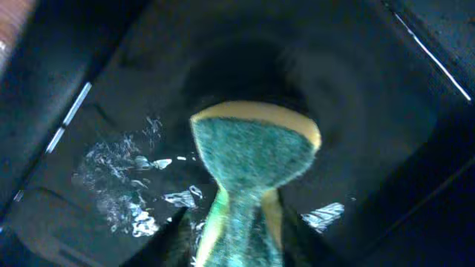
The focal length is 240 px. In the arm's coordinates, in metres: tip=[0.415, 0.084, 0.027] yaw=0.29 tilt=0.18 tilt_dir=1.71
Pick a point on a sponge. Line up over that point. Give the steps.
Sponge: at (252, 155)
Spot straight below the gripper: (235, 216)
Offset right in the picture ~ 0.006 m
Offset up in the picture ~ 0.027 m
Picture right, in the arm's axes = (cos(yaw), sin(yaw)) = (cos(0.29), sin(0.29)) = (0.958, 0.286)
Picture up, in the arm's axes = (-sin(yaw), cos(yaw)) = (-0.286, 0.958)
Move = offset right * picture right + offset up * picture up = 0.006 * (0.958, 0.286) + 0.027 * (-0.286, 0.958) = (-0.002, 0.028) m
New position = tip + move = (0.415, 0.084) + (-0.002, 0.028) = (0.413, 0.112) m
Distance to move = sqrt((-0.002)**2 + 0.028**2) = 0.028 m
Already lined up (within 0.02 m)? 0.028 >= 0.02, so no
